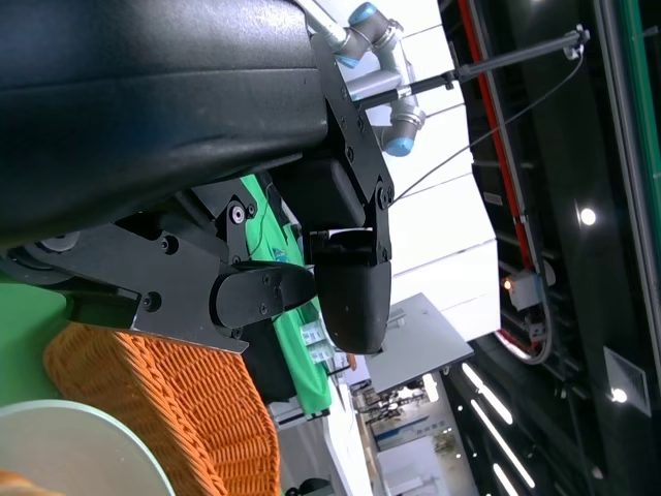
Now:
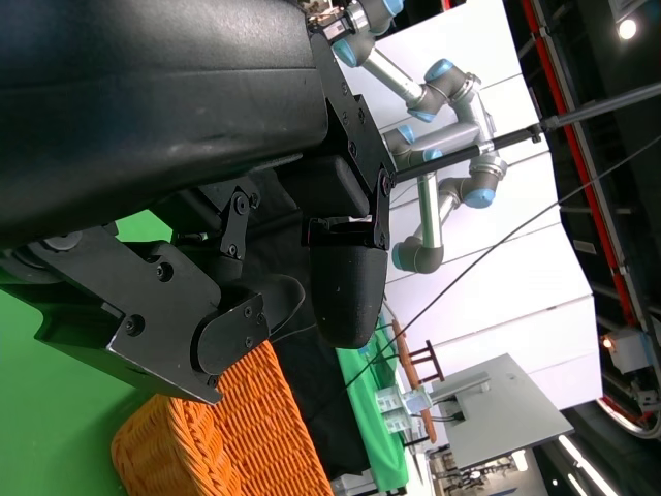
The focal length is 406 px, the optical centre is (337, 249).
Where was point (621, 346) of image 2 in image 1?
[518, 287]
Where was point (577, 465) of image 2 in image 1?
[478, 392]
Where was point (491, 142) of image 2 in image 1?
[408, 86]
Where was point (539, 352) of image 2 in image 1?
[449, 292]
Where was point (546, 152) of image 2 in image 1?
[461, 104]
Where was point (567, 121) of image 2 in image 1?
[478, 70]
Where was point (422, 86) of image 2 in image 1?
[346, 29]
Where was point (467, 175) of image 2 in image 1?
[388, 123]
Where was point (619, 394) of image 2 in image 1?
[514, 328]
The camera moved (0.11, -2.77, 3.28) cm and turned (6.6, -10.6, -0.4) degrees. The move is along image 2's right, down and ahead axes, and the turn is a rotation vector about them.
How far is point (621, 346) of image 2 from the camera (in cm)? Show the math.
Match in image 1: (518, 287)
Lens distortion: small
Corrected for the turn = (518, 287) rotated by (-6.6, 10.6, 0.4) degrees = (622, 344)
Shift in y = 344 - 346 = -2 px, too small to triangulate
Estimated depth: about 413.2 cm
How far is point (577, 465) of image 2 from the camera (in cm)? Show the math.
Match in image 1: (478, 392)
Lens distortion: small
Corrected for the turn = (478, 392) rotated by (-6.6, 10.6, 0.4) degrees = (578, 465)
Shift in x = 578 - 577 = 1 px, too small to triangulate
Estimated depth: about 495.5 cm
